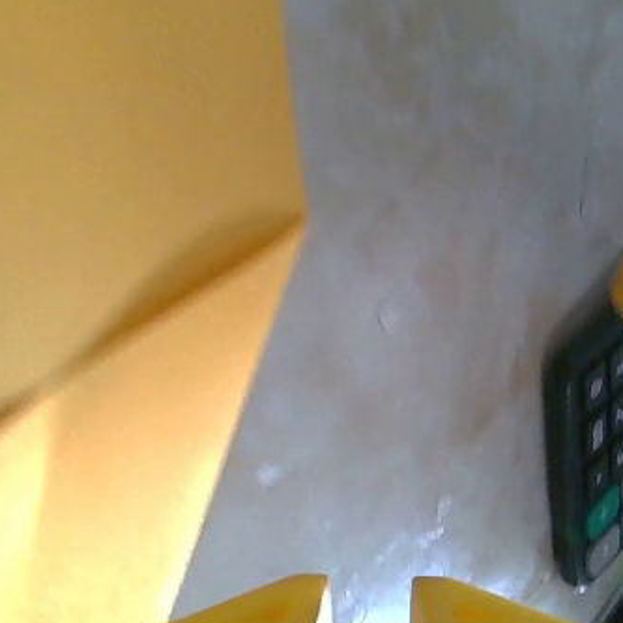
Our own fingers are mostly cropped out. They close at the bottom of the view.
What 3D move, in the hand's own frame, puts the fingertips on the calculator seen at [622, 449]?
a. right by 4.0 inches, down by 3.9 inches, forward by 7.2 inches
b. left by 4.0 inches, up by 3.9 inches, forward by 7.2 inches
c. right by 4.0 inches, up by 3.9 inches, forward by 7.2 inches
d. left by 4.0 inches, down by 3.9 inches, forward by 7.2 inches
a.
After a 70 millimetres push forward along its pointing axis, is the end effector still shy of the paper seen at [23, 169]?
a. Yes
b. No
b.
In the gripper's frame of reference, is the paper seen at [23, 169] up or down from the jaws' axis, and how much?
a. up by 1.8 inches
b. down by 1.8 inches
a.
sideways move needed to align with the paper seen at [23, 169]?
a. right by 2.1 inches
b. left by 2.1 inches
b.
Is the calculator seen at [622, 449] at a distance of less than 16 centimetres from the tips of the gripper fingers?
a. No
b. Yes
a.
